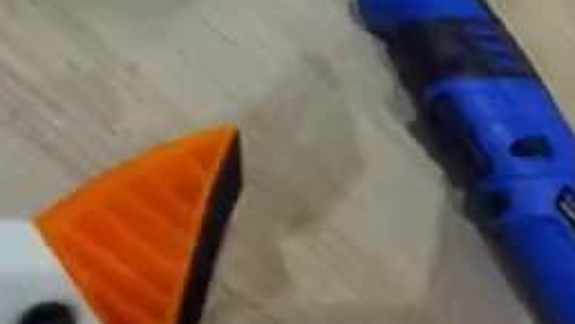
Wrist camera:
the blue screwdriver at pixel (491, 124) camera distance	29.8 cm
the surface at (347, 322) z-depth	31.1 cm
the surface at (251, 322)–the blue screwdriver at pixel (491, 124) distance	11.3 cm
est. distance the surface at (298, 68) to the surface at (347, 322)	9.9 cm
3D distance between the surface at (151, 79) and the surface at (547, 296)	16.7 cm
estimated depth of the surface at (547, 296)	29.9 cm
